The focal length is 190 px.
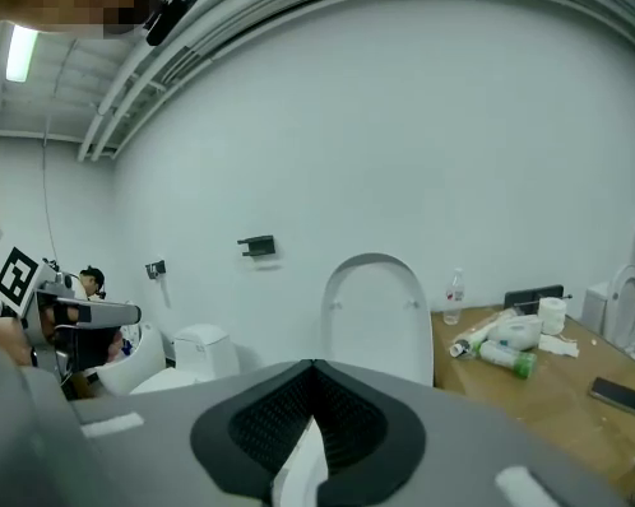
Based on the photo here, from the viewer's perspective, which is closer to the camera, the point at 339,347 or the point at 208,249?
the point at 339,347

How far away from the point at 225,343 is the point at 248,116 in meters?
1.311

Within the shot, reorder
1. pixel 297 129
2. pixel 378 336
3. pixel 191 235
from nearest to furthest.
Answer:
pixel 378 336
pixel 297 129
pixel 191 235

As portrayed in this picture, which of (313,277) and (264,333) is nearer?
(313,277)

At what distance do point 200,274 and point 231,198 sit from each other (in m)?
0.586

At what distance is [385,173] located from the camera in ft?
2.557

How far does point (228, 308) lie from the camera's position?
1160 millimetres

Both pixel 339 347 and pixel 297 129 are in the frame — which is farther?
pixel 297 129

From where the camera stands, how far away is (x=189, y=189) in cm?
118.3

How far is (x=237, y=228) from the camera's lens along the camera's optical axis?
106.8 centimetres

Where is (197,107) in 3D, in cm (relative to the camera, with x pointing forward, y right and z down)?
(110.9, -88.8, -109.8)

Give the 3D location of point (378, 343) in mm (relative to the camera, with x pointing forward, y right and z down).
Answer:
(590, 205, 302)

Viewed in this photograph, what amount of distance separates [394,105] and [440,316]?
0.959m

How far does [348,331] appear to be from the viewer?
636 millimetres

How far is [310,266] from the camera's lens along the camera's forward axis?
3.090 ft

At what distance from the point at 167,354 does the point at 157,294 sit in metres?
0.668

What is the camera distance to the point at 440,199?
0.713 meters

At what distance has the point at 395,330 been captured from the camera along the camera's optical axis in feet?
1.865

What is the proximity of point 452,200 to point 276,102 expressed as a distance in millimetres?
1019

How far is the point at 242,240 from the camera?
0.968 m

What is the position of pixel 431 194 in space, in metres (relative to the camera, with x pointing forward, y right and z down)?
(0.724, 0.477, -0.255)

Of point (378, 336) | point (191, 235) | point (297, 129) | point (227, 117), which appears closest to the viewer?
point (378, 336)

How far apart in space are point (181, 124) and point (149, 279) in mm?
1422
